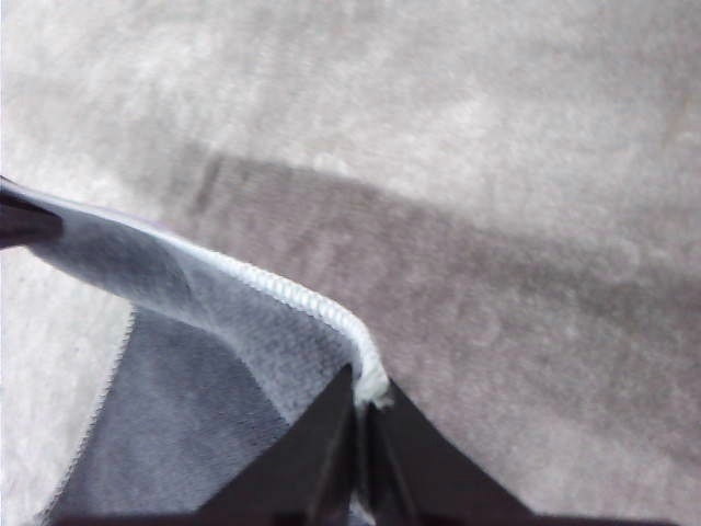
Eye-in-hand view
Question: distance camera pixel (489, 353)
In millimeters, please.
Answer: 173 mm

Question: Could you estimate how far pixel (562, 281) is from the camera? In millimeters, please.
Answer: 163 mm

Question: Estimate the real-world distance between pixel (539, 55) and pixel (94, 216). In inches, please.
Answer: 6.8 in

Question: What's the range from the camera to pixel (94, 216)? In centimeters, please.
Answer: 18.2 cm

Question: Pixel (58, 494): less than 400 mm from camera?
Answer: yes

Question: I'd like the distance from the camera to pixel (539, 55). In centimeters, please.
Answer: 18.1 cm

